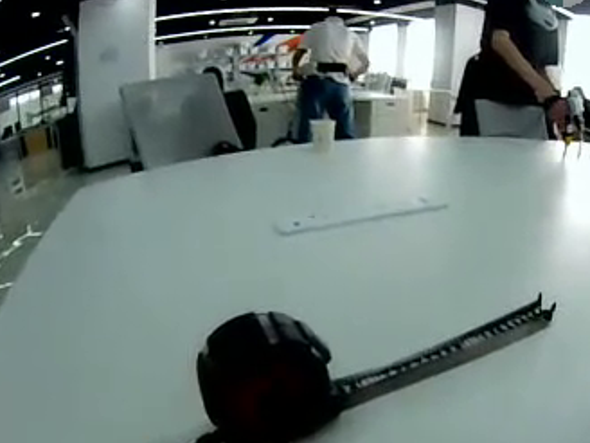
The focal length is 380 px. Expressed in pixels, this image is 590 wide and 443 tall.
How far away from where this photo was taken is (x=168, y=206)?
0.701 m

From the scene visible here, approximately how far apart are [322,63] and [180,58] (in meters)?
3.943

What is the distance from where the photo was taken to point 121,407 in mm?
263

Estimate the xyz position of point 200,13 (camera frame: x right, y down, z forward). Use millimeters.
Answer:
(-1679, -3270, 5242)

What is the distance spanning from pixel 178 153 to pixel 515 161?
0.988 m

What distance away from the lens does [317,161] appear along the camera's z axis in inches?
36.04

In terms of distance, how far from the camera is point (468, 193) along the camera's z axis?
0.662m

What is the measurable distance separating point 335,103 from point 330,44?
1.513ft

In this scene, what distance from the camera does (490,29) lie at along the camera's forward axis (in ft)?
4.294

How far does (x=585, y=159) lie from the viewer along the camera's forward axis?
3.389 feet

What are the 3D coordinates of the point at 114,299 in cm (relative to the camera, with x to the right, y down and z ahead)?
(-22.4, 8.3, 41.6)

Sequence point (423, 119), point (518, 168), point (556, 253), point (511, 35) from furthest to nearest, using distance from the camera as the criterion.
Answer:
1. point (423, 119)
2. point (511, 35)
3. point (518, 168)
4. point (556, 253)

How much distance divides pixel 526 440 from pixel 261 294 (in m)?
0.292

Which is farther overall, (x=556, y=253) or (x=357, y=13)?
(x=357, y=13)

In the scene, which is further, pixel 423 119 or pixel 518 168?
pixel 423 119

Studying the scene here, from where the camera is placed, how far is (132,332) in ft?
1.171

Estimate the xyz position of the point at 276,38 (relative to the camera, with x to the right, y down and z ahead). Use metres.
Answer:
(-0.465, -2.991, 5.738)

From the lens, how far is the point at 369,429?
0.228m

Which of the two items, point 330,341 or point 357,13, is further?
point 357,13

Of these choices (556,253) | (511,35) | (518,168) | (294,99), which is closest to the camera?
(556,253)

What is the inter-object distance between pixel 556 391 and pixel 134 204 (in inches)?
30.24

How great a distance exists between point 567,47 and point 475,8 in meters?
1.508

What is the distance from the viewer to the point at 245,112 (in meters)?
2.045
